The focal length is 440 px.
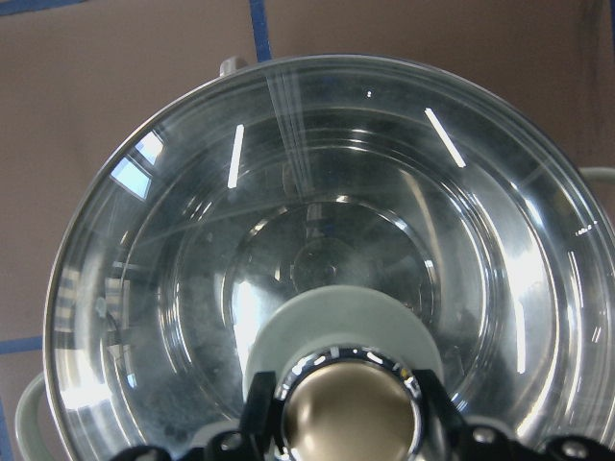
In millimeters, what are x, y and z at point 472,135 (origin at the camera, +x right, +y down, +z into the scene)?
(67, -39, 187)

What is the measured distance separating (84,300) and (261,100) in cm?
11.4

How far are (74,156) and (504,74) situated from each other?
30.4 centimetres

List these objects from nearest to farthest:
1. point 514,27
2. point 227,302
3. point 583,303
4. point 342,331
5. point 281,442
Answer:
point 281,442 < point 342,331 < point 583,303 < point 227,302 < point 514,27

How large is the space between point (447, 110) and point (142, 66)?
0.730 feet

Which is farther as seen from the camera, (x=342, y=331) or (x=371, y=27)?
(x=371, y=27)

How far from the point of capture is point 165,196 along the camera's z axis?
211mm

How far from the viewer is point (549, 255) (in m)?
0.193

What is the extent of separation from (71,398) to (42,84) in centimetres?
23.1

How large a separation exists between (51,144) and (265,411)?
0.277 m

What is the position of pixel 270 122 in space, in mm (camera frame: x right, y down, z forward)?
(-20, -48, 204)

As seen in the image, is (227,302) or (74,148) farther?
(74,148)

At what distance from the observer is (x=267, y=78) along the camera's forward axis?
0.182 m

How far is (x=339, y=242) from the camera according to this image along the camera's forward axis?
0.250m

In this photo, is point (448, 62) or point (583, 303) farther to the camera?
point (448, 62)

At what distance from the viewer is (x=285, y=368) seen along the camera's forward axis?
0.495ft

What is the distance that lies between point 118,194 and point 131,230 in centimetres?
2.0

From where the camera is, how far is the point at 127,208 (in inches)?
7.73

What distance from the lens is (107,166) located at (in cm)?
18.1

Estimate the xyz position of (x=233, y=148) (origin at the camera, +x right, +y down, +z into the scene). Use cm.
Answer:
(-3.8, -3.8, 21.3)

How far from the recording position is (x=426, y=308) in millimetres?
253

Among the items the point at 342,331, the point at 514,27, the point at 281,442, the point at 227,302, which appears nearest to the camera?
the point at 281,442

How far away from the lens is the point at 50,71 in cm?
30.9
